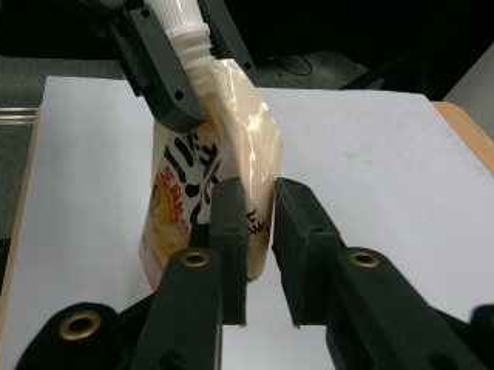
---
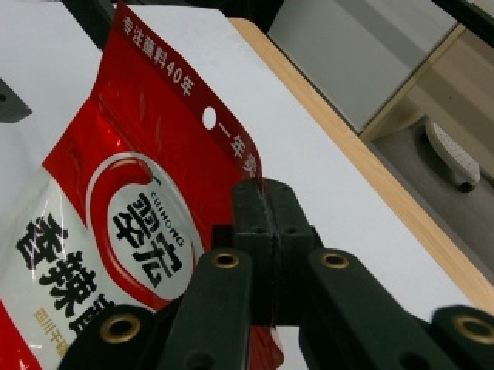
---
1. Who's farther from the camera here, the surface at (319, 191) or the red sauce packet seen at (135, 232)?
The surface at (319, 191)
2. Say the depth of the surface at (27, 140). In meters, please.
Approx. 0.282 m
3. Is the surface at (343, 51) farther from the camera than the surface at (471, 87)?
Yes
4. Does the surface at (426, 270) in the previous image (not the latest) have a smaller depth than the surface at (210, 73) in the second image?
Yes
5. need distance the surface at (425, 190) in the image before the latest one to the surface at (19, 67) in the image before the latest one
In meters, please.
Approx. 1.492 m
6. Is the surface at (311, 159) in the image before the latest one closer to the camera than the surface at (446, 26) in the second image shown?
Yes
